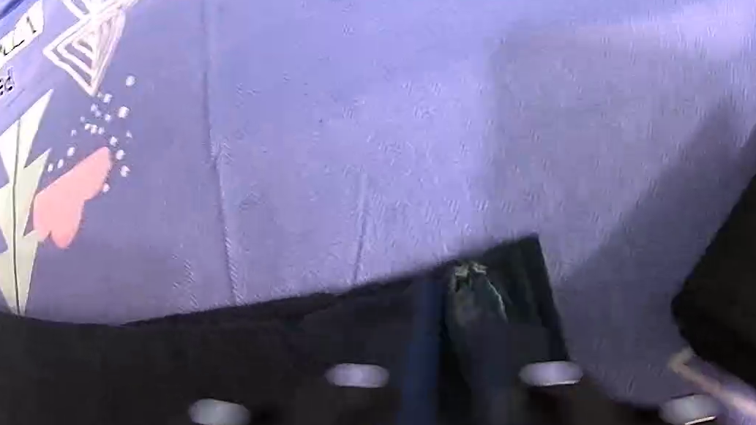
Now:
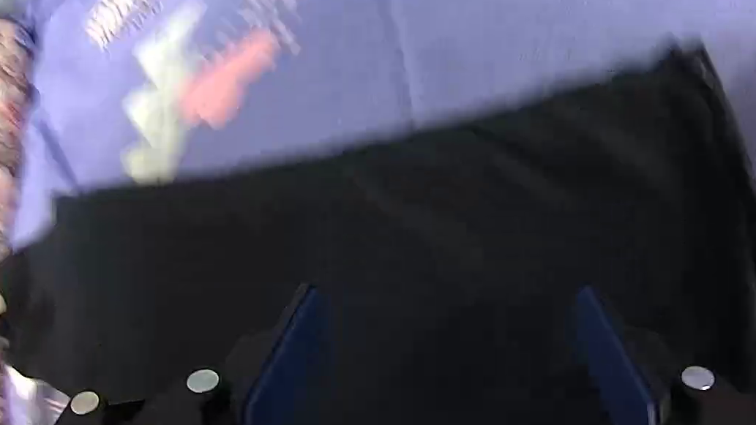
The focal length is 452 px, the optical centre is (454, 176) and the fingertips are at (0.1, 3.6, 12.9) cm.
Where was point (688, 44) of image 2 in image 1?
[516, 229]
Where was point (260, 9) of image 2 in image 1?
[96, 113]
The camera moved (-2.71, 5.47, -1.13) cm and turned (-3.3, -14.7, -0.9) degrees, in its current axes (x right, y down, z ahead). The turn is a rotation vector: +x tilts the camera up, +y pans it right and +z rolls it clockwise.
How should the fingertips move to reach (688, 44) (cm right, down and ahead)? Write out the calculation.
In image 1: (516, 229)
Lens distortion: too large to triangulate
Estimated depth ≈ 15.2 cm
Right of the camera ≈ 9.0 cm
Down from the camera ≈ -5.1 cm
From the fingertips = (right, down, depth) - fingertips = (9.0, -5.1, 15.2) - (0.1, 3.6, 12.9) = (8.9, -8.7, 2.3) cm
Between the fingers? no
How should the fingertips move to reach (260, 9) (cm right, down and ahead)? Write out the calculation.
In image 1: (96, 113)
Lens distortion: too large to triangulate
Estimated depth ≈ 26.0 cm
Right of the camera ≈ -12.7 cm
Down from the camera ≈ -10.9 cm
From the fingertips = (right, down, depth) - fingertips = (-12.7, -10.9, 26.0) - (0.1, 3.6, 12.9) = (-12.8, -14.5, 13.1) cm
Between the fingers? no
